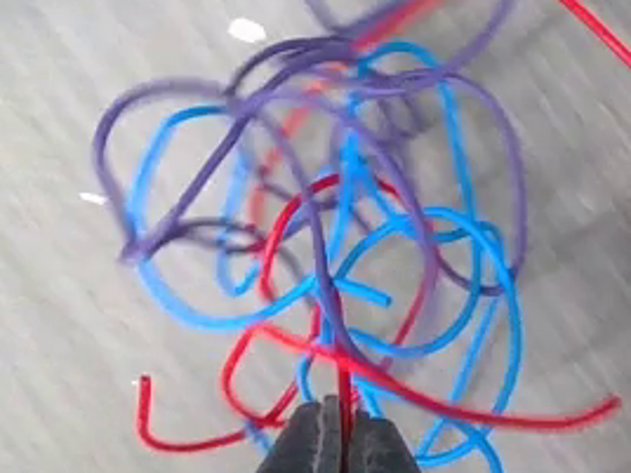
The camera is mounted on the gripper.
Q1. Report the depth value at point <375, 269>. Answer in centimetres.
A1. roughly 22.4 centimetres

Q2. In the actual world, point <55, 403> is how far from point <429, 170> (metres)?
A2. roughly 0.132 metres

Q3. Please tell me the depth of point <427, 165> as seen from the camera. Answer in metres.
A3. roughly 0.214 metres

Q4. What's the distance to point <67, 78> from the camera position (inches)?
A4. roughly 10.0 inches

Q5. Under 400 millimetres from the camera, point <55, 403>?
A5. yes

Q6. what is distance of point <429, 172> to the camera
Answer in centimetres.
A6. roughly 21.4 centimetres

